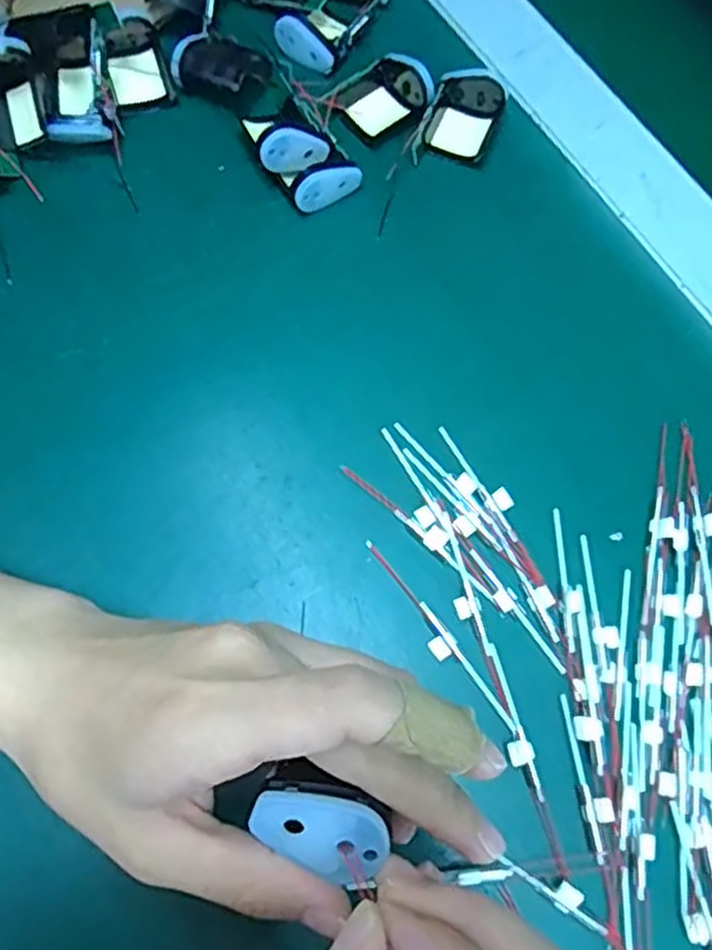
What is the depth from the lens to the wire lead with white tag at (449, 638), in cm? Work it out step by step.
Edges: (390, 565), (510, 733)
Physical size across the line of sight ≈ 8.3 cm
Size in the image = √((510 − 390)² + (733 − 565)²) = 206 px
Focal length ≈ 750 px
Depth = focal length × physical size / size in the image = 750 × 8.3 / 206 = 30.2 cm
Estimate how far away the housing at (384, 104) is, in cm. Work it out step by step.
Edges: (348, 126), (426, 69)
Physical size across the line of sight ≈ 5.0 cm
Size in the image = √((426 − 348)² + (126 − 69)²) = 97 px
Depth = focal length × physical size / size in the image = 750 × 5.0 / 97 = 38.7 cm
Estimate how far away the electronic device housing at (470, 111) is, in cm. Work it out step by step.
Edges: (480, 69), (452, 159)
Physical size across the line of sight ≈ 4.8 cm
Size in the image = √((480 − 452)² + (159 − 69)²) = 94 px
Depth = focal length × physical size / size in the image = 750 × 4.8 / 94 = 38.3 cm
